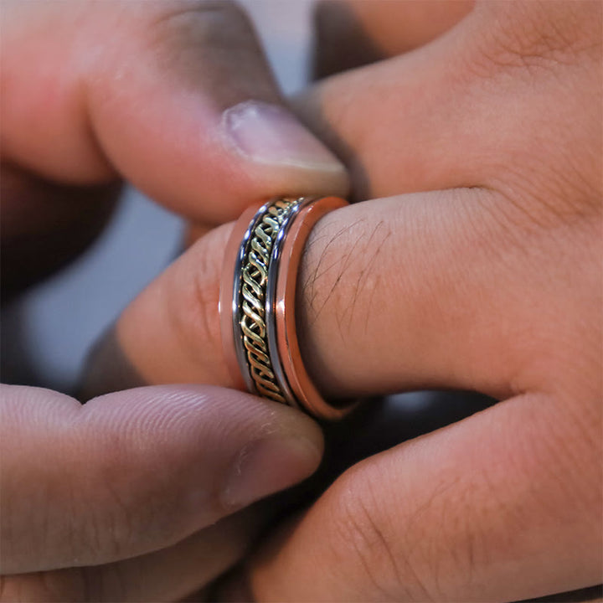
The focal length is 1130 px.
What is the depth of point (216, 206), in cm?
13.4
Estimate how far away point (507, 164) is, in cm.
11.9
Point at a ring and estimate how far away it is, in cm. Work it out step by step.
Position in the image: (271, 302)
Edge pixels: (268, 202), (273, 399)
Size in the image = sqrt((273 - 268)^2 + (399 - 202)^2) = 197 px
True size: about 2.1 cm
Depth = focal length * true size / size in the image = 1130 * 2.1 / 197 = 12.0 cm
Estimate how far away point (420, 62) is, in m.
0.132
